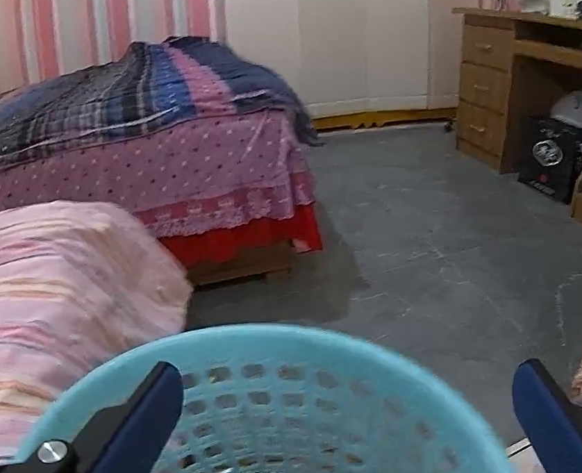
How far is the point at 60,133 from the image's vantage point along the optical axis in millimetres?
856

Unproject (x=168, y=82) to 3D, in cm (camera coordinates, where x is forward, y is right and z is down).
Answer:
(106.1, -33.5, -40.7)

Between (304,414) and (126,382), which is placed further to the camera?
(304,414)

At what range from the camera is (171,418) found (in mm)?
111

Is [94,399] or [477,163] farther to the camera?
[477,163]

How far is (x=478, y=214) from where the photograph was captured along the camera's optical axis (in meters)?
1.432

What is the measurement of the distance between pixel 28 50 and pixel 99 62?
553 mm

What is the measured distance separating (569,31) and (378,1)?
1182 mm

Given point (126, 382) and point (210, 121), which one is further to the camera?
point (210, 121)

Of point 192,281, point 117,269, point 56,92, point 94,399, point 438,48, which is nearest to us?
point 94,399

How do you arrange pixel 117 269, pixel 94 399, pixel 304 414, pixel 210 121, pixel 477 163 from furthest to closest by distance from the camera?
pixel 477 163 > pixel 210 121 > pixel 117 269 > pixel 304 414 > pixel 94 399

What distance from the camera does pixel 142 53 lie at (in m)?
2.264

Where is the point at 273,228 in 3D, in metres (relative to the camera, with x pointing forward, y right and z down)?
(1.031, -0.041, -0.020)

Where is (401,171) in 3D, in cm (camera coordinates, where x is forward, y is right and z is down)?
(183.3, 48.2, -29.0)

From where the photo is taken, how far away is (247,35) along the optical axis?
2.079 m

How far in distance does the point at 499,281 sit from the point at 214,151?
2.707 feet

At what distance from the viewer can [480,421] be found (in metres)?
0.181

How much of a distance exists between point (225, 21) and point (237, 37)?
0.107 m

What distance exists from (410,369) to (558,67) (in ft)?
6.236

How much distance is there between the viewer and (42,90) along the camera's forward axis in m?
1.558

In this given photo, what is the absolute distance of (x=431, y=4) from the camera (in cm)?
219.3

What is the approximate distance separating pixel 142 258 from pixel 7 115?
1.003 m

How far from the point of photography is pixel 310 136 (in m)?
0.999
